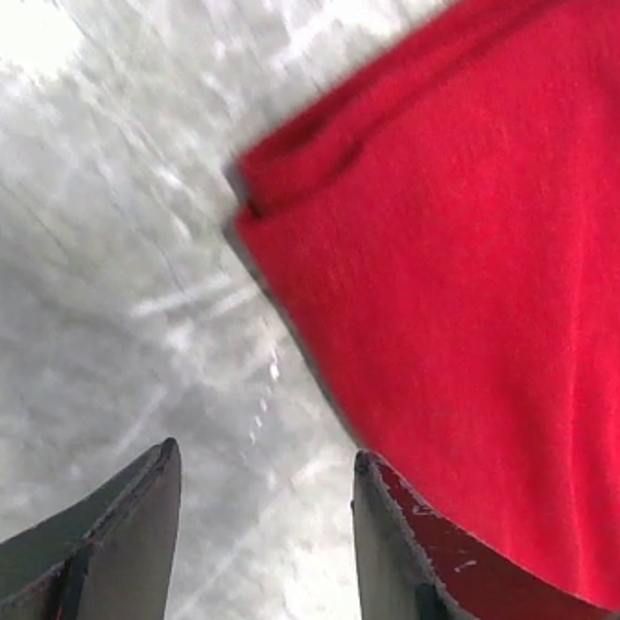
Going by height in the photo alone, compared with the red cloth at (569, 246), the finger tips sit lower.
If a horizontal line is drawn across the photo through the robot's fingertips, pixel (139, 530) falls below it.
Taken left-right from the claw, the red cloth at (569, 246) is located 8 centimetres to the right.
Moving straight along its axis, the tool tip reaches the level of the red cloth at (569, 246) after 8 centimetres.
